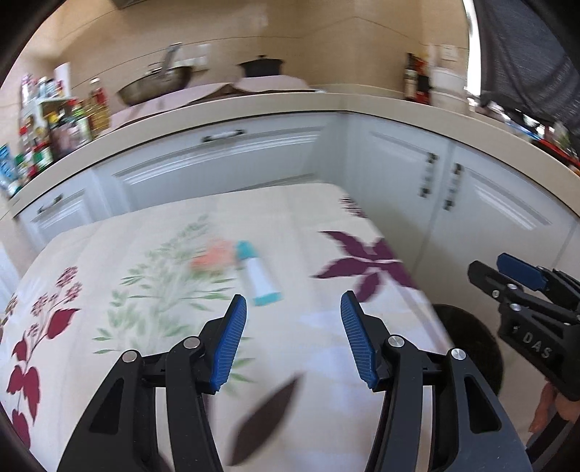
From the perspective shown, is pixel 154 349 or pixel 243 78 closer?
pixel 154 349

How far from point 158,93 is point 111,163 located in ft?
0.990

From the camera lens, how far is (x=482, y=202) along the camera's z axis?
0.347m

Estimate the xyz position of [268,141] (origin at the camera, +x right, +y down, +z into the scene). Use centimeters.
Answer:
(-7.2, -30.3, 60.7)

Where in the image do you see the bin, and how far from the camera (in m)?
(467,326), 0.340 m

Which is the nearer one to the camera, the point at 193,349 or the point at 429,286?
the point at 193,349

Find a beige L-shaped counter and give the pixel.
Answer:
(253,105)

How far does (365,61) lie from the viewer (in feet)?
1.986

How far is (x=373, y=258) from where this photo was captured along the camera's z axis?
9.56 inches

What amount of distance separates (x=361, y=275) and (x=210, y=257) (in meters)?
0.176

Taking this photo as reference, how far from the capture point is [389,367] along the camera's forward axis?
6.4 cm

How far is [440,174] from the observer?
430 mm

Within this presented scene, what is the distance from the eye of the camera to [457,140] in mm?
338

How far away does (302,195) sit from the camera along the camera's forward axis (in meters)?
0.377

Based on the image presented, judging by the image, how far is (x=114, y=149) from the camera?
397mm

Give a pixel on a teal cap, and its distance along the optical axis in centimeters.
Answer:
(244, 249), 25.0 centimeters

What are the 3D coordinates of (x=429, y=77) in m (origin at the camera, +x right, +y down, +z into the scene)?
(0.564, -0.686, 0.594)

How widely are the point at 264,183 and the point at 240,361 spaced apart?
59.8 cm

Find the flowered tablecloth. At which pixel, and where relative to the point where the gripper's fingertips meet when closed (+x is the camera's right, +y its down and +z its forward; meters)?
(152,320), offset (-0.141, 0.042, 0.052)

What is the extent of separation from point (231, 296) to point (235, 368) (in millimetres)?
75

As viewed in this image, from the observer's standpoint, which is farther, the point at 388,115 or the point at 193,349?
the point at 388,115
